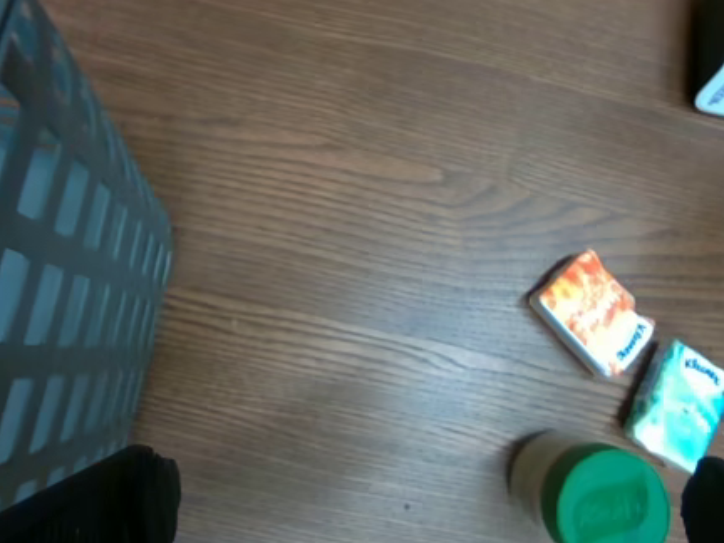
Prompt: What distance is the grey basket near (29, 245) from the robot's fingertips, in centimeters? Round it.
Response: About 14 cm.

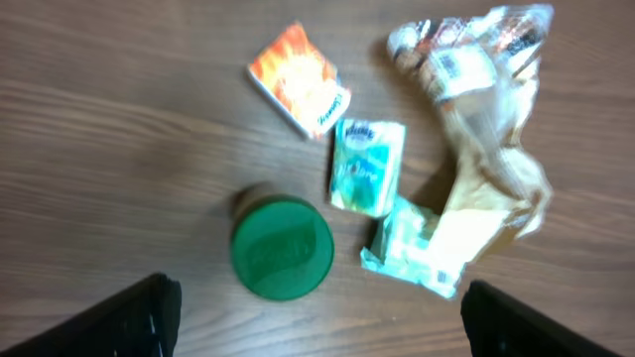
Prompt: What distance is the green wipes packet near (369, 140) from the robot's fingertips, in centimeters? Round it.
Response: About 17 cm.

